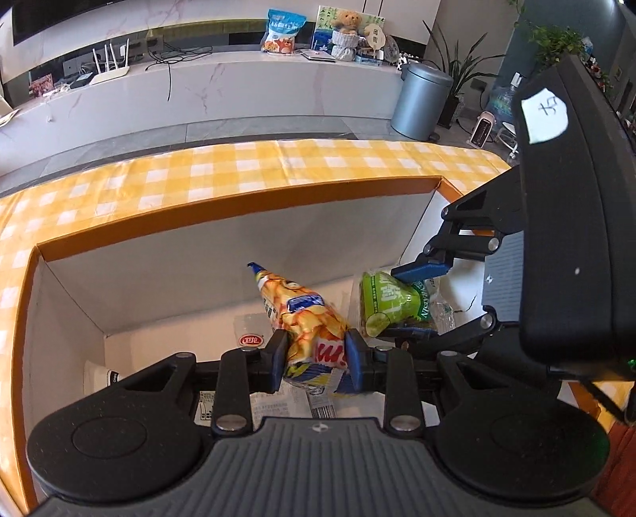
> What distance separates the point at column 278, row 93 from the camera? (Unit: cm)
124 cm.
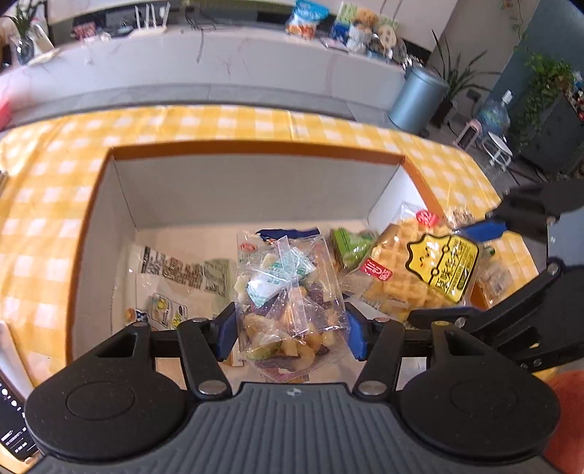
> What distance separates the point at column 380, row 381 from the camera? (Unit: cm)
6 cm.
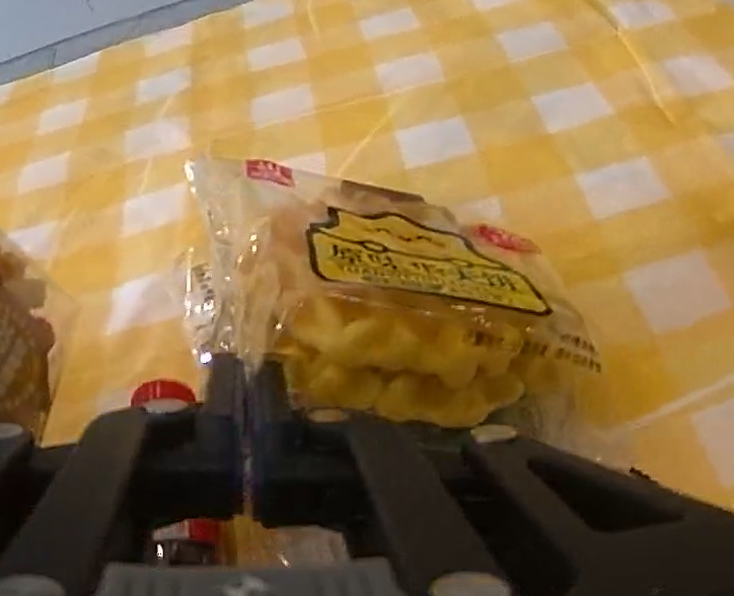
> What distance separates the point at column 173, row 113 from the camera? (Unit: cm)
38 cm.
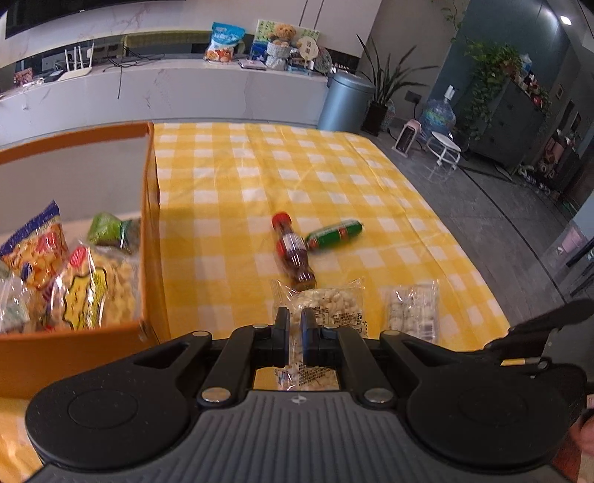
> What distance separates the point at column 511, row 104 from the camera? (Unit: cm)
175 cm.
